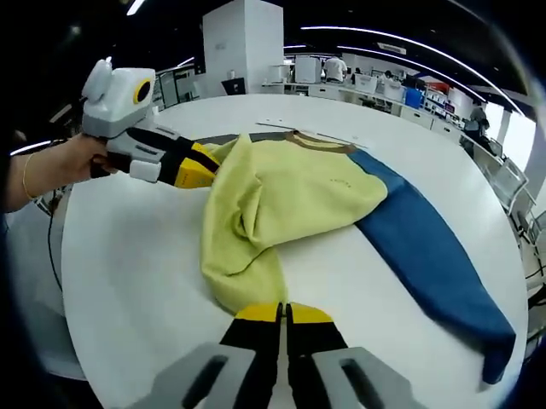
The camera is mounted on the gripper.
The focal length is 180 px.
The z-distance from the camera to point column 380, row 156 is 294 millimeters.
The distance from the camera to point column 374, row 247 is 156 millimeters.
Looking through the camera, point column 174, row 141 is about 164 millimeters away.
